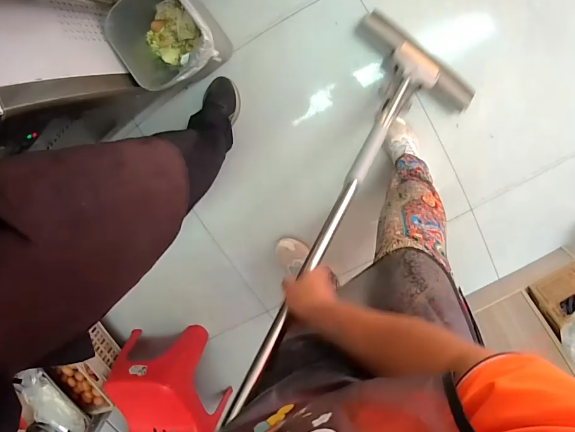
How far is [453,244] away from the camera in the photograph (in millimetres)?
1157

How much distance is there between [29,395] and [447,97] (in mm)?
1729

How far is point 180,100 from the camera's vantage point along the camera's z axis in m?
1.103

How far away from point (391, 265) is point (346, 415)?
0.425 metres

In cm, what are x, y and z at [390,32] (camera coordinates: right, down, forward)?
(26.6, -50.6, 95.1)

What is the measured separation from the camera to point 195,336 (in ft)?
4.462

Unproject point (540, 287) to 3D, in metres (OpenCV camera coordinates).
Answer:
(0.779, 0.209, 0.999)

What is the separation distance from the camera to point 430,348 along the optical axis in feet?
1.071

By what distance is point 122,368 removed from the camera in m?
1.228

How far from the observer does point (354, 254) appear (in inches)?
43.82

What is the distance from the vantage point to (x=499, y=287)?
116.1cm

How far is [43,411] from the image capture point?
1.103m

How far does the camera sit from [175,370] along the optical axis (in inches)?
47.99

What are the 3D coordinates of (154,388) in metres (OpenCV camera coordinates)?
(-0.472, 0.580, 1.193)
